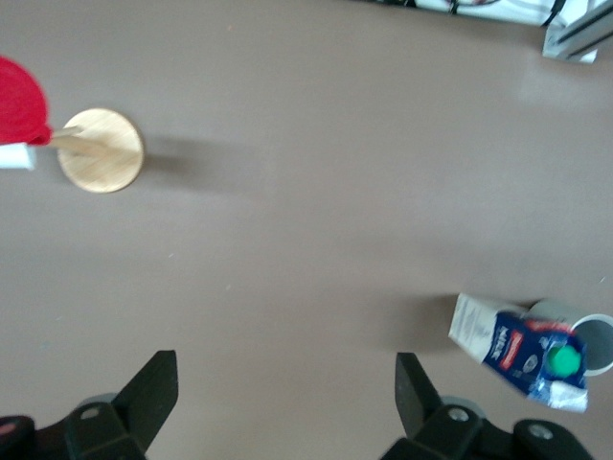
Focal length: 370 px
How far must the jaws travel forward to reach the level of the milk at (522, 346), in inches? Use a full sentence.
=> The gripper's remaining advance to be level with the milk at (522, 346) is 10.3 inches.
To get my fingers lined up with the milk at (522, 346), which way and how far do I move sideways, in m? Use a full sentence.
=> To line the gripper up with the milk at (522, 346), it needs to move 0.259 metres to the right.
